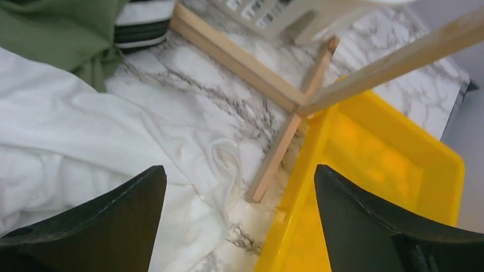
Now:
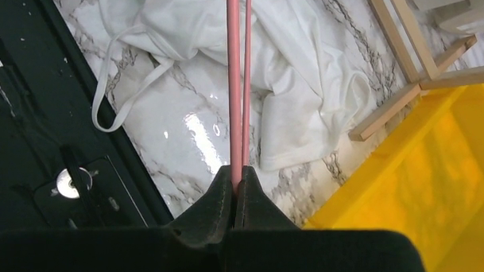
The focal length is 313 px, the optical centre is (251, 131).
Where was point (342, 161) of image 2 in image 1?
[250, 229]
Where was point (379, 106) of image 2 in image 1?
[267, 153]
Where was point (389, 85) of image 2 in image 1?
[268, 125]
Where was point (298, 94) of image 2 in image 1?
hidden
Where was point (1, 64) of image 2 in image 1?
out of view
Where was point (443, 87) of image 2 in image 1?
[315, 110]
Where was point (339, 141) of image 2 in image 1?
[237, 210]
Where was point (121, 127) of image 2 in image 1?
out of view
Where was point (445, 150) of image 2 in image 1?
[358, 157]
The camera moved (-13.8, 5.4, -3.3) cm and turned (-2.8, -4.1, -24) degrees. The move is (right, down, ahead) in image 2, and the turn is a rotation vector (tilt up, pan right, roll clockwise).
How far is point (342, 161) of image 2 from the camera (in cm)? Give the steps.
In image 1: (250, 229)
Lens distortion: small
Without the rotation = (250, 229) rotated by (2.8, 4.1, 24) degrees = (236, 209)
Disparity in x = 236 - 342 = -106 px
Pixels from centre = 236 - 251 = -15 px
Depth = (focal length * move right - pixels from centre * move ahead) / disparity = (313 * (-13.8) - (-15) * (-3.3)) / (-106) = (-4319.4 - 49.5) / (-106) = -4368.9 / (-106) = 41.2 cm
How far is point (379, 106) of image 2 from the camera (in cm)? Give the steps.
In image 1: (267, 153)
Lens distortion: small
Without the rotation = (267, 153) rotated by (2.8, 4.1, 24) degrees = (282, 147)
Disparity in x = 282 - 379 = -97 px
Pixels from centre = 282 - 251 = 31 px
Depth = (focal length * move right - pixels from centre * move ahead) / disparity = (313 * (-13.8) - 31 * (-3.3)) / (-97) = (-4319.4 - (-102.3)) / (-97) = -4217.1 / (-97) = 43.5 cm
